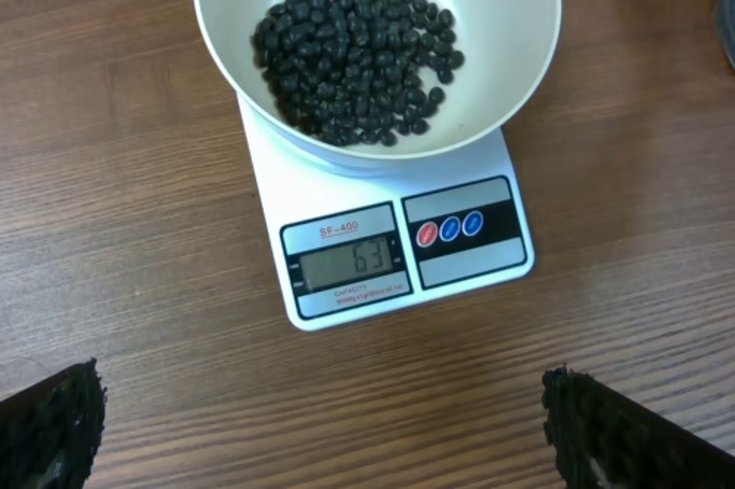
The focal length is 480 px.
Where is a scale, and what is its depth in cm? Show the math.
Position in the image: (395, 240)
Endpoints: (266, 218), (509, 161)
Span in the image = sqrt((509 - 266)**2 + (218 - 161)**2) = 250 px
Real span ~ 15.0 cm
Distance from the camera = focal length * real span / span in the image = 480 * 15.0 / 250 = 28.8 cm
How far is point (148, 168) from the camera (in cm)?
29.6
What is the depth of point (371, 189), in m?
0.280
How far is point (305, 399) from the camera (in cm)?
28.0
